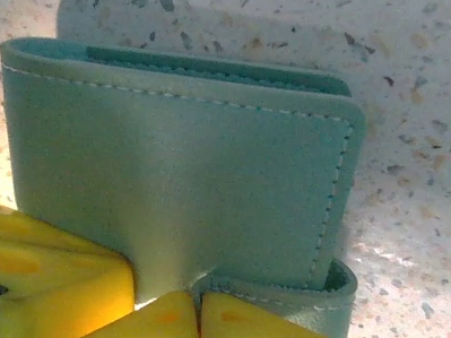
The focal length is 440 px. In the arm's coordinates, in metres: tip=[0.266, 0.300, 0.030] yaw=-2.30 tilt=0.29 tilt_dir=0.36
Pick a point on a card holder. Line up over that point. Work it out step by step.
Card holder: at (207, 167)
Spot straight below the gripper: (222, 262)
Offset right in the image ≈ 0.001 m
Offset up in the image ≈ 0.032 m
Image right, in the arm's axes = (cos(yaw), sin(yaw)) = (cos(-2.30), sin(-2.30)) = (-0.666, -0.746)
Image up, in the arm's axes = (-sin(yaw), cos(yaw)) = (0.746, -0.666)
Move = offset right * image right + offset up * image up = 0.001 * (-0.666, -0.746) + 0.032 * (0.746, -0.666) = (0.023, -0.022) m
Target = tip + move = (0.266, 0.300) + (0.023, -0.022) = (0.289, 0.278) m
Length of the move = sqrt(0.023^2 + (-0.022)^2) = 0.032 m
Lined up before moving (within 0.02 m)? 0.032 >= 0.02, so no
